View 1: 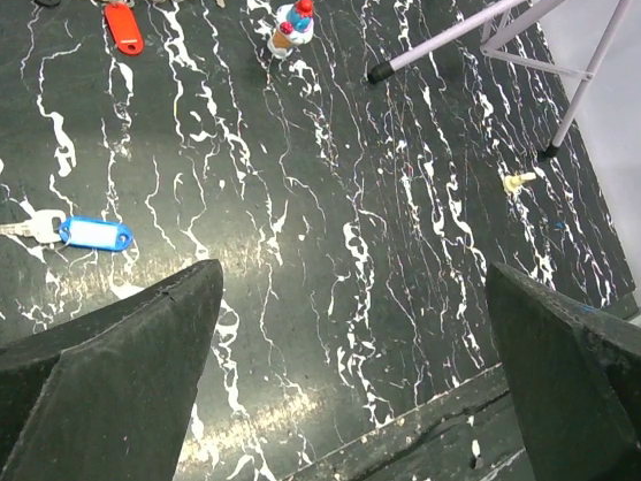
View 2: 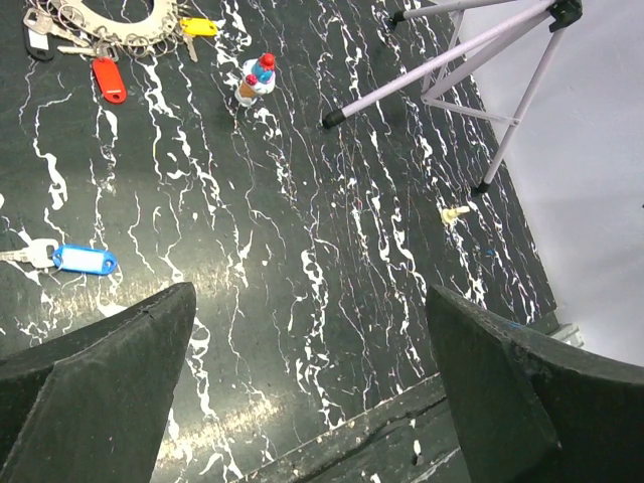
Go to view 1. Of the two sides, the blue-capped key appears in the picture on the left.
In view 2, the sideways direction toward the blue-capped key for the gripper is left.
